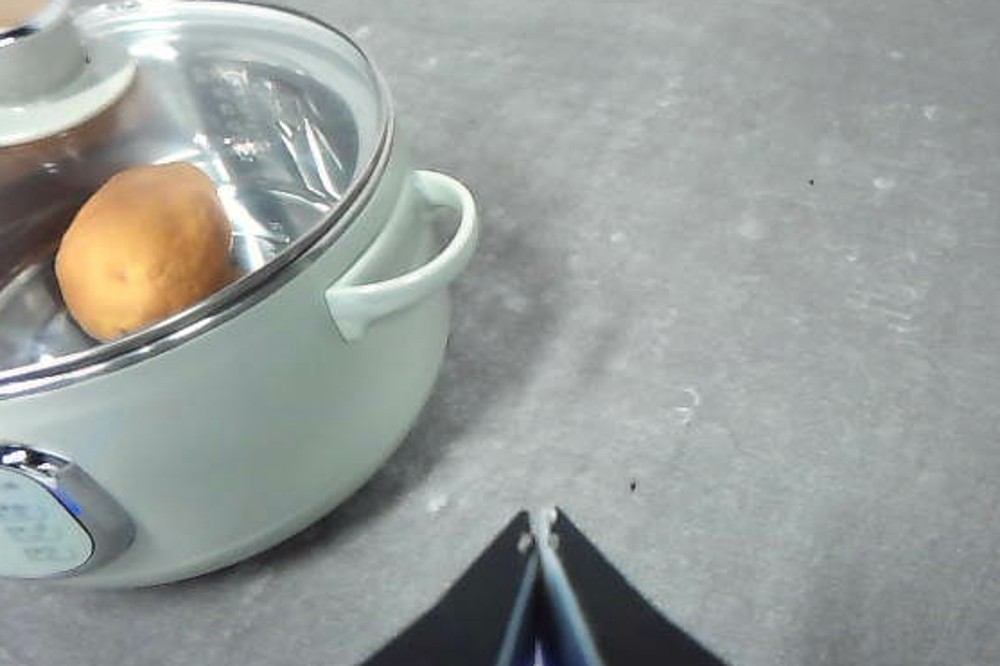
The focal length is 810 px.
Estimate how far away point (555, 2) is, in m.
0.65
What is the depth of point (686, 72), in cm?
56.3
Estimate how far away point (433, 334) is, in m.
0.34
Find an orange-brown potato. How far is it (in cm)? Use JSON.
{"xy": [146, 248], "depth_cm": 32.5}
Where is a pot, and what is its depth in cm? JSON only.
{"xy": [187, 413], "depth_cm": 25.9}
